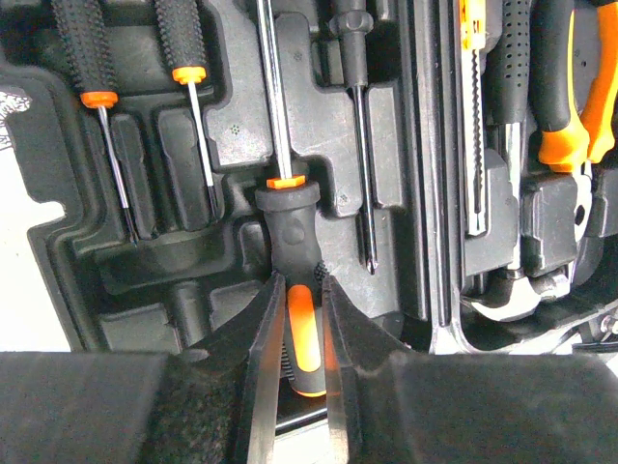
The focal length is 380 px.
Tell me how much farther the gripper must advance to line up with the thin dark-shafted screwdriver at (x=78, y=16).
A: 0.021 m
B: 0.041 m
B
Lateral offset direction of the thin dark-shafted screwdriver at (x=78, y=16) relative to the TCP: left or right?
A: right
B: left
B
